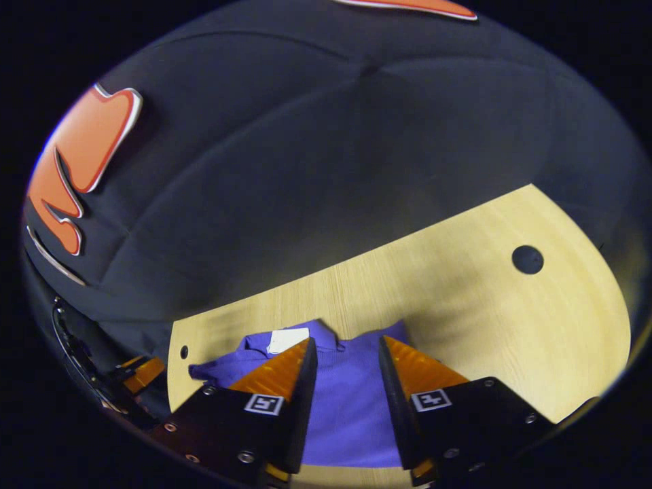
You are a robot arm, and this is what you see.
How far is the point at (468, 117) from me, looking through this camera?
~156 millimeters
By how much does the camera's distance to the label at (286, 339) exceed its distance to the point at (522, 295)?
~126 millimeters
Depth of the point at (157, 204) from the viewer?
~186 millimeters
